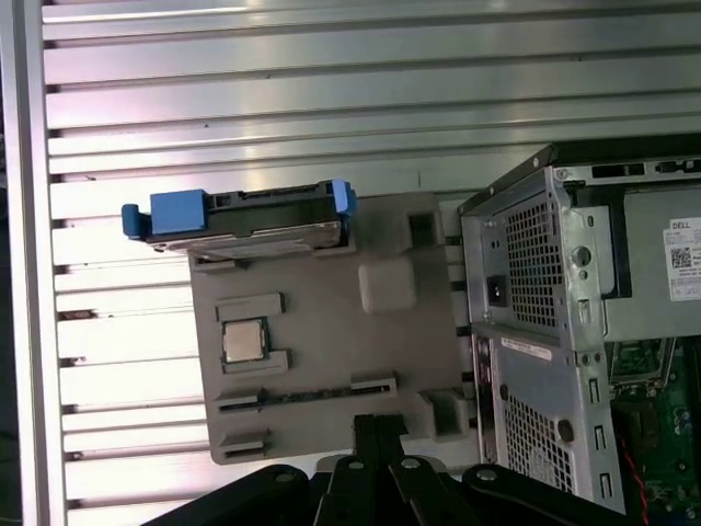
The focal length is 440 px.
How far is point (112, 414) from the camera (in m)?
0.37
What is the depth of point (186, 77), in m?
0.39
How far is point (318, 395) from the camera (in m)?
0.36
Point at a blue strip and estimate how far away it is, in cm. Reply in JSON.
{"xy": [179, 213], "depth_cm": 21.7}
